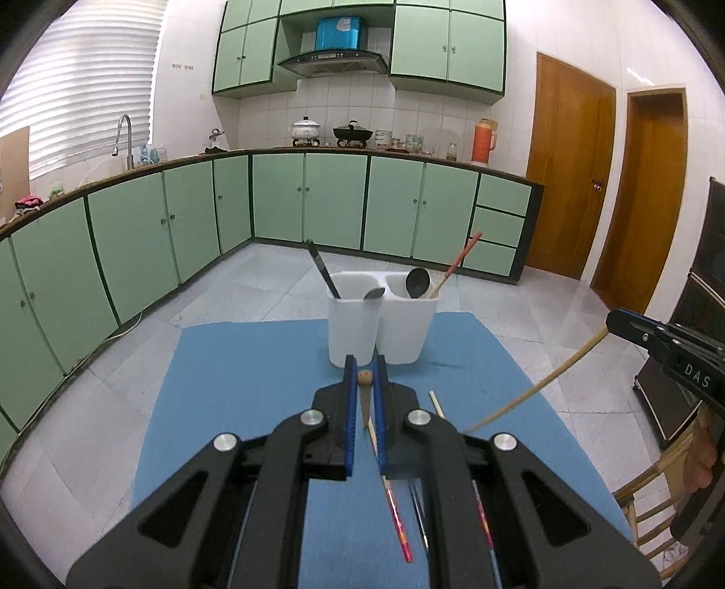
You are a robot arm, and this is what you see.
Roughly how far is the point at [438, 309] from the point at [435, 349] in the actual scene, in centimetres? Approximately 111.9 cm.
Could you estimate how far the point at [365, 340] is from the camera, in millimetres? Approximately 380 mm.
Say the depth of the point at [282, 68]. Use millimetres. Approximately 1614 mm.
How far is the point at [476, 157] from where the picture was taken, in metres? Approximately 1.603 m.
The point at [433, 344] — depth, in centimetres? Approximately 46.7 cm.
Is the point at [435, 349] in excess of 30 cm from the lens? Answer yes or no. Yes.
